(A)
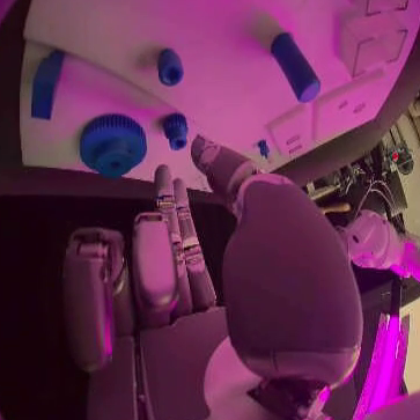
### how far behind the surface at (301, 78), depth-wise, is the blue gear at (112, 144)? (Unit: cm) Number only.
4.0

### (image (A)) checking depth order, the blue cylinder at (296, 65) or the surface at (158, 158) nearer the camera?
blue cylinder at (296, 65)

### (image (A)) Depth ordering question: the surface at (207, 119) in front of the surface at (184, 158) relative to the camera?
yes

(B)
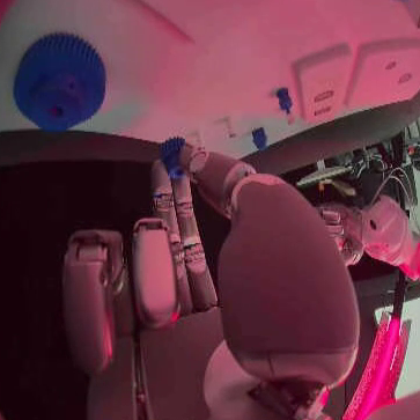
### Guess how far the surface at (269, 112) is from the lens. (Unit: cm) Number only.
17.4

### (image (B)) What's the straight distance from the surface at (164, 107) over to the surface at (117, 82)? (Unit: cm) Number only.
4.9

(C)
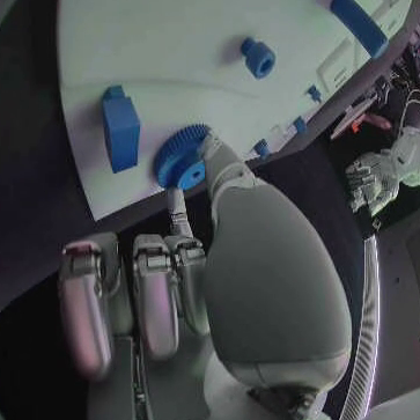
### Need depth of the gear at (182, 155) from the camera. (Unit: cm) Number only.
11.5

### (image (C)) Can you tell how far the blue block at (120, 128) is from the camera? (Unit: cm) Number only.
4.9

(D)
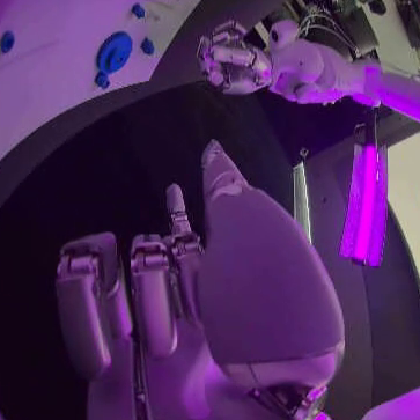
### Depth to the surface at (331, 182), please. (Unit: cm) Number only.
198.9

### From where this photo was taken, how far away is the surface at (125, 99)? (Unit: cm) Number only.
31.5

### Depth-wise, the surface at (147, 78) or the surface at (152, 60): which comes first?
surface at (152, 60)

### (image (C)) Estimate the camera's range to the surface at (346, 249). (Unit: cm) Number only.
131.8

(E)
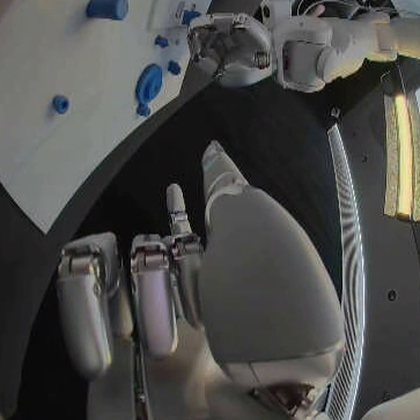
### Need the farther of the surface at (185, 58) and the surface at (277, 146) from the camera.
surface at (277, 146)

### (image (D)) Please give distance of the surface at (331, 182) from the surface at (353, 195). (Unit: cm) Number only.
219.8

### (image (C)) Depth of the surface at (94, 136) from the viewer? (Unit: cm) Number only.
6.6

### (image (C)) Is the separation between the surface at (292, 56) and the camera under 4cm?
no

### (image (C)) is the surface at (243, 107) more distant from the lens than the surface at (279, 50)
yes

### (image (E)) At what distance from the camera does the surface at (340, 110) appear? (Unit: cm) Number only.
219.1

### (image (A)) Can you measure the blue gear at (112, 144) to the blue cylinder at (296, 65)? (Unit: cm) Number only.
13.4

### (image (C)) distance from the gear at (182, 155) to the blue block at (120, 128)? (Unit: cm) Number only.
6.8

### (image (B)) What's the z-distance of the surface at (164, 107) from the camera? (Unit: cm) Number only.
12.9

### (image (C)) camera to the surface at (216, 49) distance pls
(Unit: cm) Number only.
6.1

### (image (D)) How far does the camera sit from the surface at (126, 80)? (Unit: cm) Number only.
25.4

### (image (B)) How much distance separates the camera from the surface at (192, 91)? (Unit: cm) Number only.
12.1

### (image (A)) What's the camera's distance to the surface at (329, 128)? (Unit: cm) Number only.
20.6

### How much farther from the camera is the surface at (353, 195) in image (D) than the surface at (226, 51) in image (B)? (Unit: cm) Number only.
27.6

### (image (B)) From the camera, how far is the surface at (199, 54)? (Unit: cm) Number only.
8.8

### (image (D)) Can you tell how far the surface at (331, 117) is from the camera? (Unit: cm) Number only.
213.3

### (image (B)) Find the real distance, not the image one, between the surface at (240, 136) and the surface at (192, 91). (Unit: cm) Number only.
11.7

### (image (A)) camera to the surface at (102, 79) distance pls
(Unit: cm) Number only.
7.1

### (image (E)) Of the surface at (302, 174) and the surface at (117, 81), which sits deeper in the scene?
surface at (302, 174)

